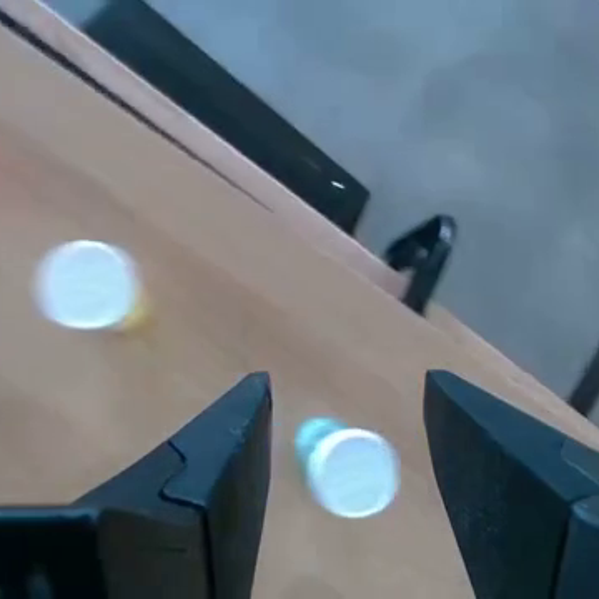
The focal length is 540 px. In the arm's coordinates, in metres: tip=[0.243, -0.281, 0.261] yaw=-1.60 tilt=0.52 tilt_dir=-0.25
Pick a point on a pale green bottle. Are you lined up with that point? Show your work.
Pale green bottle: at (348, 470)
Going straight down, the gripper lands at: (294, 386)
Error right in the picture ≈ 0.010 m
Error up in the picture ≈ -0.025 m
Picture right, in the arm's axes = (cos(yaw), sin(yaw)) = (cos(-1.60), sin(-1.60)) = (-0.029, -1.000)
Picture up, in the arm's axes = (-sin(yaw), cos(yaw)) = (1.000, -0.029)
Move = error right * picture right + error up * picture up = 0.010 * (-0.029, -1.000) + (-0.025) * (1.000, -0.029) = (-0.025, -0.009) m
Goal = tip + move = (0.243, -0.281) + (-0.025, -0.009) = (0.218, -0.290) m
Distance to move = sqrt((-0.025)^2 + (-0.009)^2) = 0.027 m
Lined up (within 0.02 m)? 0.027 >= 0.02, so no
